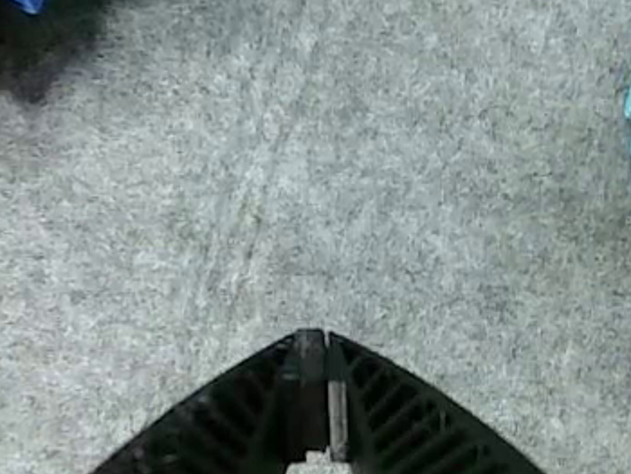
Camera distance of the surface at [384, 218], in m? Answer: 0.223
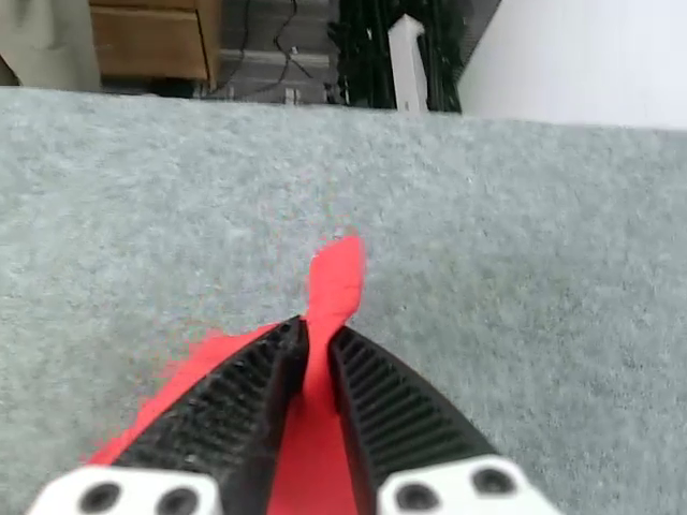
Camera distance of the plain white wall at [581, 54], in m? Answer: 0.648
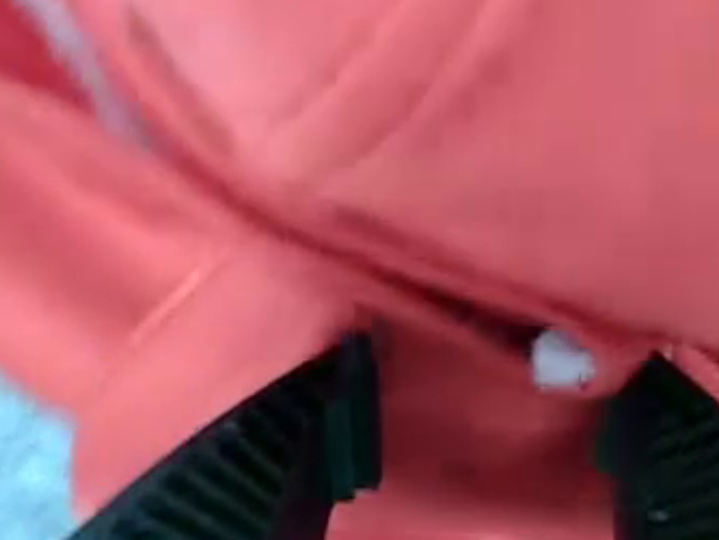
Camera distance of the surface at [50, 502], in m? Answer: 0.201
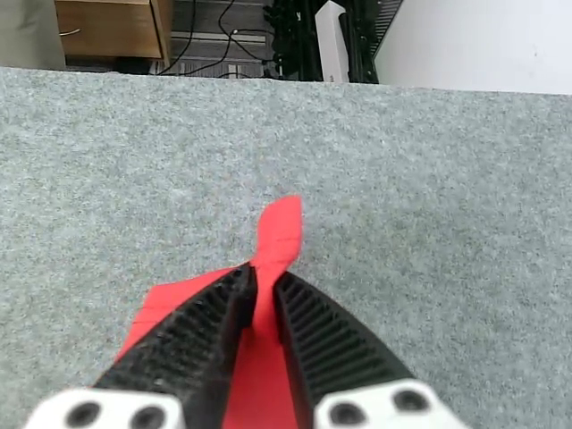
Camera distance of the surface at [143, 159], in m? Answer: 0.313
